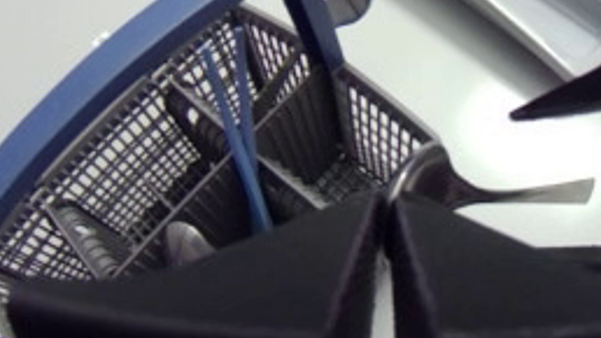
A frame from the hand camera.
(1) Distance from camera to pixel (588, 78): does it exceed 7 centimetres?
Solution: yep
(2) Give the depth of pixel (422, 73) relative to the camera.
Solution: 38 centimetres
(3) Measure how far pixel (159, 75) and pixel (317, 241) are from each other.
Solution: 23 centimetres
